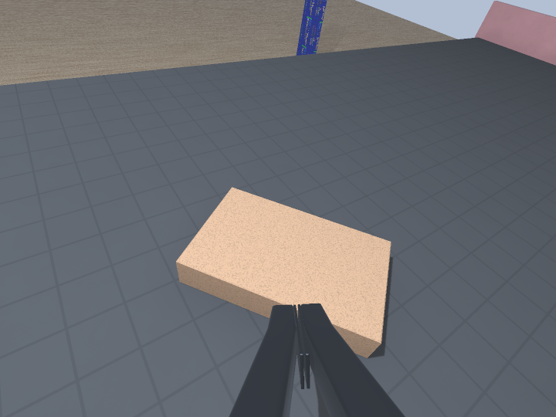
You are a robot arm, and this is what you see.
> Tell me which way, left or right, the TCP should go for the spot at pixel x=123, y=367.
Left
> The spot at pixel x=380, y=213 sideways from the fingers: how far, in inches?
Right 4.3 inches
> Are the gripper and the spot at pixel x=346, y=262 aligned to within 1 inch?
No
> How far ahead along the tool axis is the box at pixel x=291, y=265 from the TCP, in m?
0.096 metres
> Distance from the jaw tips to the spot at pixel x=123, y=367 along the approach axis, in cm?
5.0 centimetres
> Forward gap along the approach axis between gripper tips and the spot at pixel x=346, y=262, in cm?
10.4 centimetres
